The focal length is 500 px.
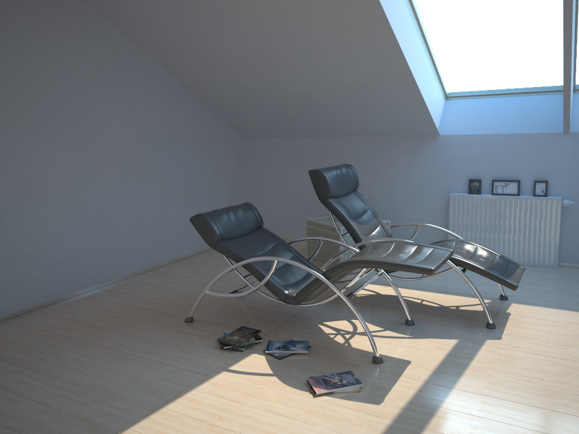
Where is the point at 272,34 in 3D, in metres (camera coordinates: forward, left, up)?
(4.87, 0.17, 1.78)

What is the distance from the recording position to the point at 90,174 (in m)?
5.20

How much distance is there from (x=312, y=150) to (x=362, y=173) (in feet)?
2.64

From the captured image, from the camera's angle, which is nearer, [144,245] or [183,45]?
[183,45]

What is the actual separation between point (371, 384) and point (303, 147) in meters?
4.42

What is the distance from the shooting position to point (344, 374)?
129 inches

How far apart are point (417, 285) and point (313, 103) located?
247 centimetres

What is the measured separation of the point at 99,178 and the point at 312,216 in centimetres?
305

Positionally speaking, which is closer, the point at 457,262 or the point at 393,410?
the point at 393,410

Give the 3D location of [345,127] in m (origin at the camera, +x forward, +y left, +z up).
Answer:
(6.49, -0.72, 1.16)

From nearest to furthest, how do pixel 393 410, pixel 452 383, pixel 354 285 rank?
pixel 393 410 < pixel 452 383 < pixel 354 285

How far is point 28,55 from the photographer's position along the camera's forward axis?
14.9ft

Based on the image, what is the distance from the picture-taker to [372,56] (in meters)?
4.88

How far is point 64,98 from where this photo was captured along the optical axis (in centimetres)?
489

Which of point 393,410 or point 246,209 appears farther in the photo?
point 246,209

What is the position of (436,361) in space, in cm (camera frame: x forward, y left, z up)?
(347, -102, -100)

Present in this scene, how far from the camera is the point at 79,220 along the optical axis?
16.8 ft

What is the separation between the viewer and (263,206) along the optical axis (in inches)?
300

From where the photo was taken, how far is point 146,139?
5844 millimetres

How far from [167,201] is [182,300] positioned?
170 centimetres

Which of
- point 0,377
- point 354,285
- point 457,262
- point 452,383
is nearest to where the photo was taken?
point 452,383

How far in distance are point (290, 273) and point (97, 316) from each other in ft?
5.98

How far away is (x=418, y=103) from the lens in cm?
553
